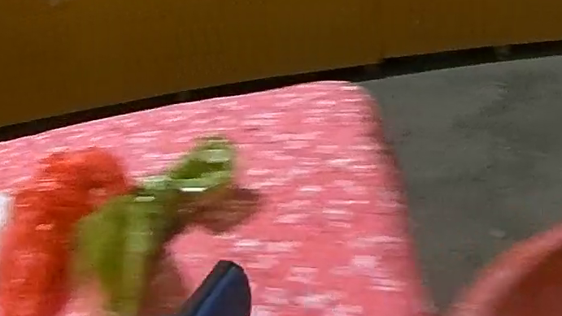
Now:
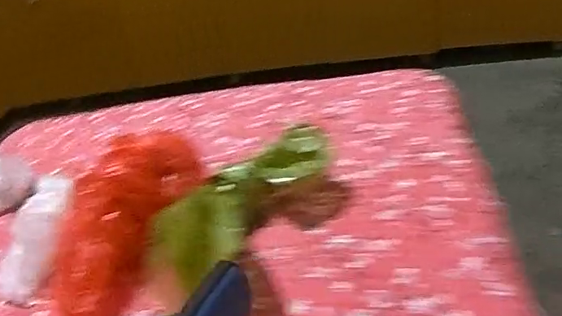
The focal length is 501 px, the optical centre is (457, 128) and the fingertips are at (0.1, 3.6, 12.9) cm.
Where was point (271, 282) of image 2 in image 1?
[183, 282]
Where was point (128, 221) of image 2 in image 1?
[61, 232]
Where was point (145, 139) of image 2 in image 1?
[74, 156]
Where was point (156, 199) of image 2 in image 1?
[84, 211]
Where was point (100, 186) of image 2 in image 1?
[35, 201]
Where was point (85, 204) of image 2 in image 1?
[22, 217]
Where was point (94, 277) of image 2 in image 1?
[32, 283]
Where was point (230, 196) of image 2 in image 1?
[148, 206]
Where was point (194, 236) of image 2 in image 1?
[113, 243]
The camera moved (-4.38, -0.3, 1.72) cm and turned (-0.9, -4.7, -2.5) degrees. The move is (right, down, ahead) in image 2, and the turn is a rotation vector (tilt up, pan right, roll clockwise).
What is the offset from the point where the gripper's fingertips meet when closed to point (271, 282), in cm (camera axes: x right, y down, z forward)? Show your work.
Match in image 1: (183, 282)
Lens distortion: too large to triangulate
Depth ≈ 26.3 cm
Right of the camera ≈ -10.6 cm
Down from the camera ≈ 8.8 cm
Offset = (right, down, depth) − fingertips = (-10.6, 8.8, 26.3) − (0.1, 3.6, 12.9) = (-10.7, 5.2, 13.4) cm
Is that point where the fingertips would close? no
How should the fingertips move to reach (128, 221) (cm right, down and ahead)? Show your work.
Match in image 1: (61, 232)
Lens distortion: too large to triangulate
Depth ≈ 25.2 cm
Right of the camera ≈ -19.9 cm
Down from the camera ≈ 5.6 cm
Offset = (right, down, depth) − fingertips = (-19.9, 5.6, 25.2) − (0.1, 3.6, 12.9) = (-20.0, 2.0, 12.3) cm
Is that point where the fingertips would close? no
